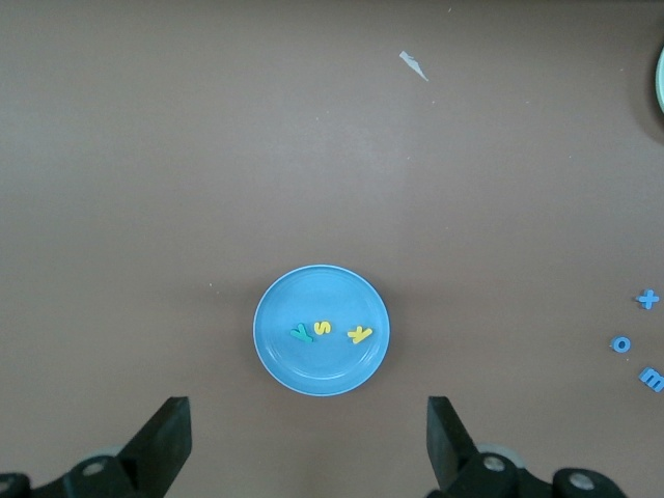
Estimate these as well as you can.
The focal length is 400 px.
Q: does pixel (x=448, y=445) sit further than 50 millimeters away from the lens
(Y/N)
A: Y
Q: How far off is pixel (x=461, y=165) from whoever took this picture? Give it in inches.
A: 22.8 inches
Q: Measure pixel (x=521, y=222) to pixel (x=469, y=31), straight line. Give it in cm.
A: 28.0 centimeters
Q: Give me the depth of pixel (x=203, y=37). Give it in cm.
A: 55.7 centimeters
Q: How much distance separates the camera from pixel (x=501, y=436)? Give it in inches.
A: 24.7 inches
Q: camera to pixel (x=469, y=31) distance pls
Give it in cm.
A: 55.7 centimeters
